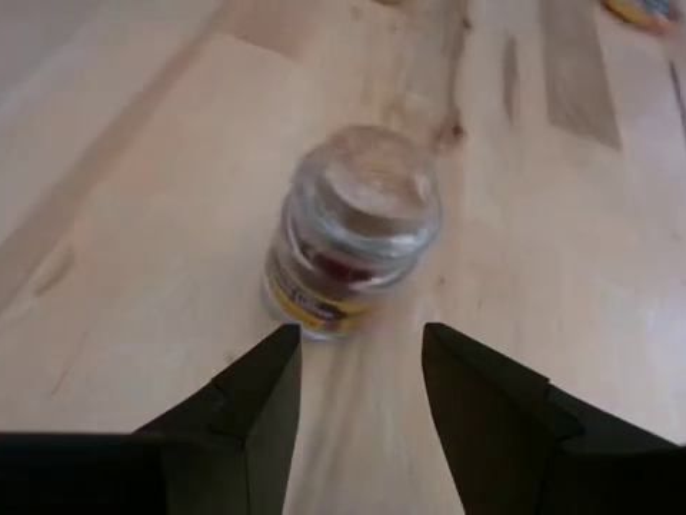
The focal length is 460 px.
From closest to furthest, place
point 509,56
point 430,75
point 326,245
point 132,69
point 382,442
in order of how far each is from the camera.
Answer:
point 326,245 → point 382,442 → point 132,69 → point 430,75 → point 509,56

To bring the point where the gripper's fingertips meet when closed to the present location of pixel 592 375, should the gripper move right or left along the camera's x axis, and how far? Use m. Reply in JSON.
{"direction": "right", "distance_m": 0.088}

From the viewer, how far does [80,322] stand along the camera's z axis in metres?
0.13

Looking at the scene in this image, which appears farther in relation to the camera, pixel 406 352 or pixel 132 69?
pixel 132 69

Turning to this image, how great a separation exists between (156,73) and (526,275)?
175mm

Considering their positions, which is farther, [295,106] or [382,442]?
[295,106]

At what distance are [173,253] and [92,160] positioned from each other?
1.92 inches

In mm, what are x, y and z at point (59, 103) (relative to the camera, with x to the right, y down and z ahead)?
(-109, -59, 169)

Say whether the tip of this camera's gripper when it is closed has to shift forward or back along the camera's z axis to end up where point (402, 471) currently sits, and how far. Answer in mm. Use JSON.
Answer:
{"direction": "forward", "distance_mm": 24}

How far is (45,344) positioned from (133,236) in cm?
4.3

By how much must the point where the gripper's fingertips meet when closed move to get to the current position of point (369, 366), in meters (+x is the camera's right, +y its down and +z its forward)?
(0.007, 0.014, 0.038)

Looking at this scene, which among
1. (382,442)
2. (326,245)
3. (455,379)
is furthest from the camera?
(382,442)

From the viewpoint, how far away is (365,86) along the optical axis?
0.23 meters

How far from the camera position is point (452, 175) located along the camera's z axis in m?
0.21

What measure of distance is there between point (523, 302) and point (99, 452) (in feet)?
0.57

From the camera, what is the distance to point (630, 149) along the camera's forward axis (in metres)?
0.27

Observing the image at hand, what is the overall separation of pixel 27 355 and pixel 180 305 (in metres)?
0.04

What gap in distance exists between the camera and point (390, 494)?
0.13 m

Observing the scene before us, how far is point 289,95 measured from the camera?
0.21 metres

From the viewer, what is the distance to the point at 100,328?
5.07 inches

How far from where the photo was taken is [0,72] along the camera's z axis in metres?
0.17

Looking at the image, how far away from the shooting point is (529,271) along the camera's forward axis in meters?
0.19

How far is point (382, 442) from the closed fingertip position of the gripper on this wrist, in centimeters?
4.4

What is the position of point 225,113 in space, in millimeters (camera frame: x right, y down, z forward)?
(-50, -60, 192)

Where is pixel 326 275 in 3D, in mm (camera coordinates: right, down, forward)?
(-5, 5, 120)

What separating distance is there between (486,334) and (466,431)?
0.10 metres

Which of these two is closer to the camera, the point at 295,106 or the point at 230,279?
the point at 230,279
